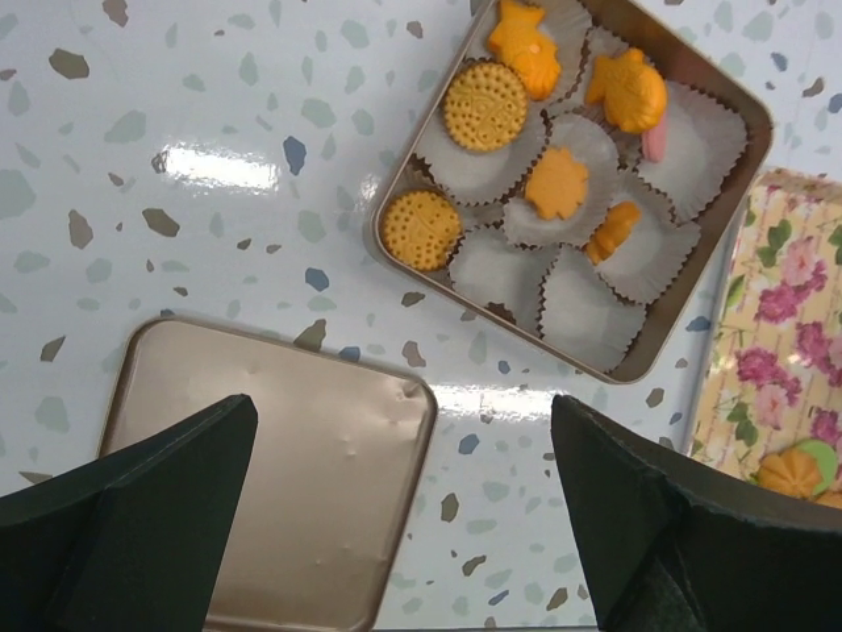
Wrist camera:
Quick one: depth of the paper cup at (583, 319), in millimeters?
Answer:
345 millimetres
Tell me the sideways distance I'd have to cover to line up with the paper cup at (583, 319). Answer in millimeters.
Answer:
113 millimetres right
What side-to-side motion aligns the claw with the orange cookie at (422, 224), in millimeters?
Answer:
5 millimetres right
